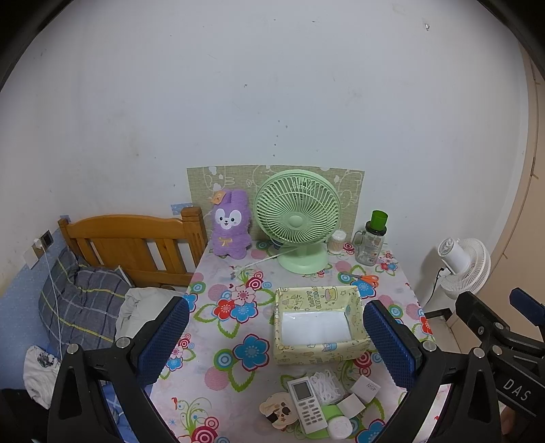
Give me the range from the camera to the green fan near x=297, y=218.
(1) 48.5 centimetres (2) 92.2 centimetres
1
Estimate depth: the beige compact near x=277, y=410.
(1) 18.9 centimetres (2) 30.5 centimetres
2
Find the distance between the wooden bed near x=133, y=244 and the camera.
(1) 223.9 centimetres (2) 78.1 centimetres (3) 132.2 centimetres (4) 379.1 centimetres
2
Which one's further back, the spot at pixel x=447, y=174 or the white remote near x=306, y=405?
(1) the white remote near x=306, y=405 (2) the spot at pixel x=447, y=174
2
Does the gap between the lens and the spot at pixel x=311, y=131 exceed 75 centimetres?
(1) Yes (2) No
2
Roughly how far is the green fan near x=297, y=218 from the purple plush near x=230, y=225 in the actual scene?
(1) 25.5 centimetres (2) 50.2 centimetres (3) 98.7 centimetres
1
